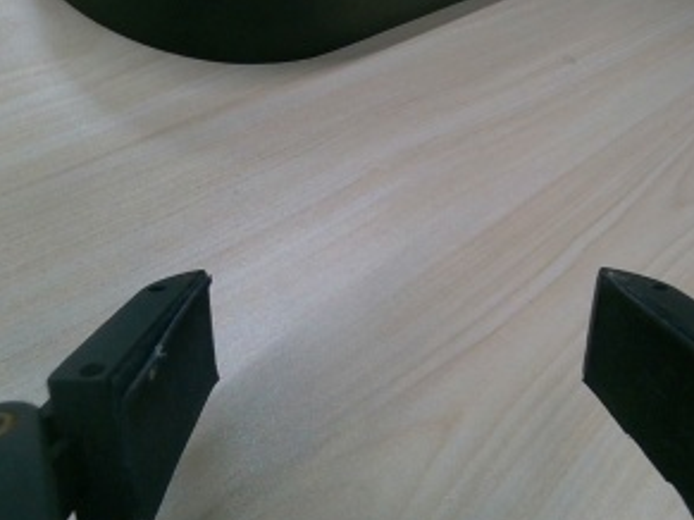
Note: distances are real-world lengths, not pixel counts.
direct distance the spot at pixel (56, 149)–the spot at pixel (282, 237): 7.0 cm
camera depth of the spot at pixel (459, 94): 20.6 cm
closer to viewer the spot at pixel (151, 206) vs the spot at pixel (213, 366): the spot at pixel (213, 366)
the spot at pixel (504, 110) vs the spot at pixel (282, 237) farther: the spot at pixel (504, 110)
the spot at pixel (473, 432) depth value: 14.0 cm
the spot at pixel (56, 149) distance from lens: 15.1 cm
